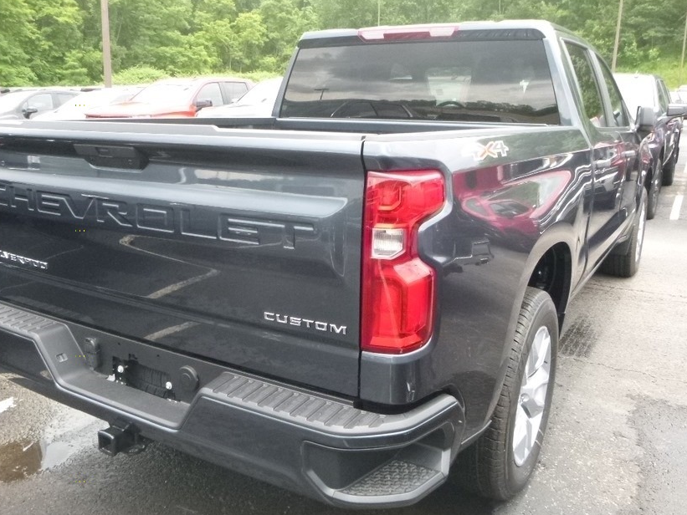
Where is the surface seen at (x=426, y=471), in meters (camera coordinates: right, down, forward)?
(0.25, 0.65, 2.00)

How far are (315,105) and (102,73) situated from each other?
3821cm

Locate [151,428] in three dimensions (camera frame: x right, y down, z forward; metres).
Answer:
(-0.63, 0.56, 2.16)

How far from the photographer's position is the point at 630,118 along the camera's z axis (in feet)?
16.3

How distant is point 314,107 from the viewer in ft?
13.1

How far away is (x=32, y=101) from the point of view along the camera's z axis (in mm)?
16468

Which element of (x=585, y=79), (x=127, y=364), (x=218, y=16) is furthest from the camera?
(x=218, y=16)

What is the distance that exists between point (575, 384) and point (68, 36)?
38983 mm

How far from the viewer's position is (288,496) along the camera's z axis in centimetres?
283

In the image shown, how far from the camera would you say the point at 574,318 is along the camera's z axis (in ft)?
16.6

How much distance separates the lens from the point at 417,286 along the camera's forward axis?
1.83 metres

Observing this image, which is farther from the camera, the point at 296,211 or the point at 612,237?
the point at 612,237

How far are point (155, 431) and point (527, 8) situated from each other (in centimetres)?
6770

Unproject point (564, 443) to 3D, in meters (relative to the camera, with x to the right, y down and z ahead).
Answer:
(1.09, 0.92, 3.27)

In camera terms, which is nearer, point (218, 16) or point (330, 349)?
point (330, 349)

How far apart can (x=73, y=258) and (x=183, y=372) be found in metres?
0.62

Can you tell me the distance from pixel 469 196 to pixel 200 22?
168 ft

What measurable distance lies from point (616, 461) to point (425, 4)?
67.1 m

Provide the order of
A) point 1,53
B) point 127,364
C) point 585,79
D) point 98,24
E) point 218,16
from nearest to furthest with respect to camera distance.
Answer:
point 127,364
point 585,79
point 1,53
point 98,24
point 218,16

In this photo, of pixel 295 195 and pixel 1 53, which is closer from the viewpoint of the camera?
pixel 295 195

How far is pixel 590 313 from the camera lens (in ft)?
17.0

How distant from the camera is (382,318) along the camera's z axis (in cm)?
183

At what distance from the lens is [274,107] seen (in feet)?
13.9
